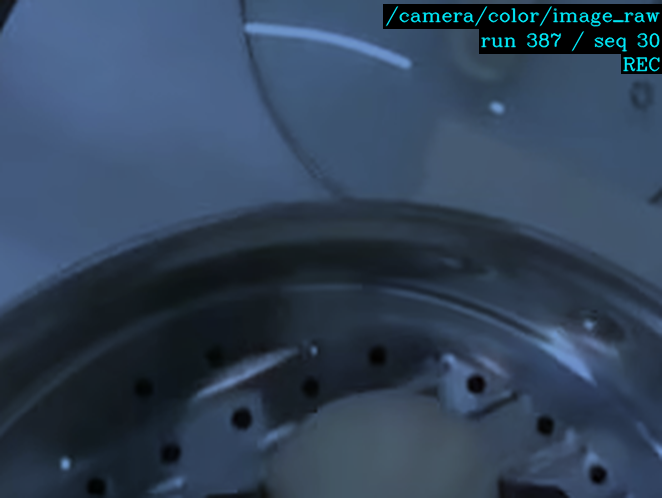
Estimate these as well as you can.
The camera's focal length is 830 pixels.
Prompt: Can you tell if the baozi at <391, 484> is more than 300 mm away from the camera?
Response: no

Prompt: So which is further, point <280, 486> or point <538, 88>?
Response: point <538, 88>

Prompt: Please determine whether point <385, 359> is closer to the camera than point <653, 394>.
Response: no

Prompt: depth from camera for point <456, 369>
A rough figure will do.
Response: 275 mm

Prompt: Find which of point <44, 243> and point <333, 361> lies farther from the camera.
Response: point <44, 243>

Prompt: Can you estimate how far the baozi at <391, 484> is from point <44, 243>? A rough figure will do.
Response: 266 mm

